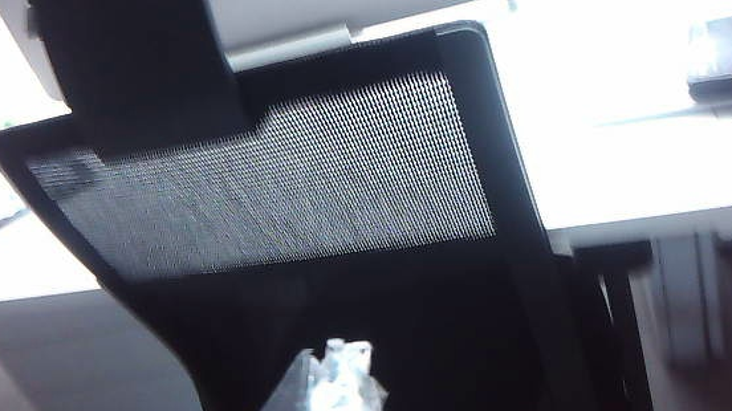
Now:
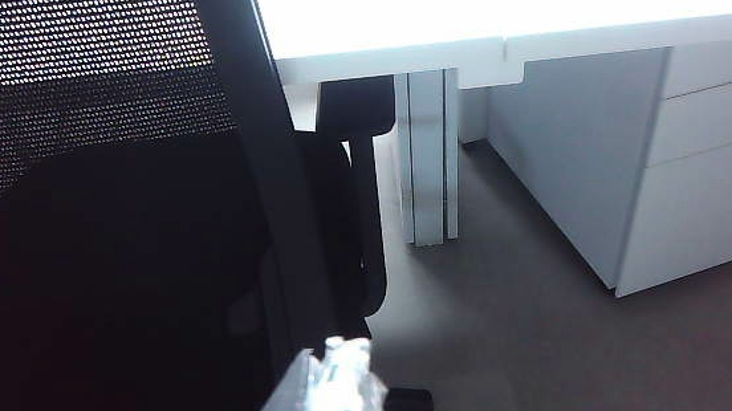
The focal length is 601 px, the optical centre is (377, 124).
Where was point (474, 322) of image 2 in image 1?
out of view
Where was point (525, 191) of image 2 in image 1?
out of view
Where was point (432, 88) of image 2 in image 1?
hidden
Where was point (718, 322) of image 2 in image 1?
out of view
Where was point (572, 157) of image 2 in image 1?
out of view
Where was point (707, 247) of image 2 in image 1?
out of view
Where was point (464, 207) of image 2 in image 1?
[728, 322]
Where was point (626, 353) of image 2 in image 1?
out of view
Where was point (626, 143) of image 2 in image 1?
out of view
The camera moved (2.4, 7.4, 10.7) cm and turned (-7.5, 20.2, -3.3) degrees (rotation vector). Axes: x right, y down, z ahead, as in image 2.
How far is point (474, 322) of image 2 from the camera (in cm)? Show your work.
In image 1: out of view, so can't triangulate
Depth by eye ≈ 121.3 cm
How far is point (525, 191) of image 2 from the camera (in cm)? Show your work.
In image 1: out of view, so can't triangulate
Depth by eye ≈ 151.6 cm
